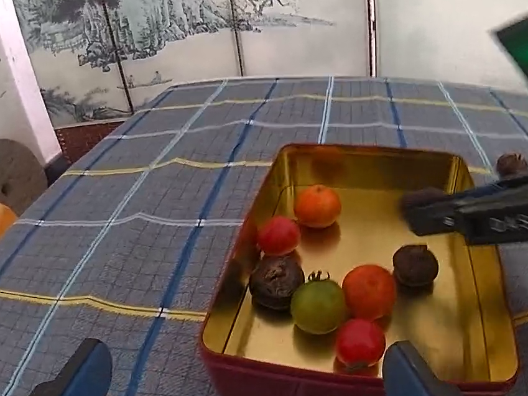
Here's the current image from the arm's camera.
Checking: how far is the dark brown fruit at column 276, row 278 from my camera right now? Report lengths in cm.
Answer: 26cm
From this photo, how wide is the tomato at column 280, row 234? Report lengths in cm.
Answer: 3cm
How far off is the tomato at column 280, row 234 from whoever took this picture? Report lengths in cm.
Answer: 30cm
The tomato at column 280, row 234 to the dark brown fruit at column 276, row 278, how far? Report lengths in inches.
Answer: 2in
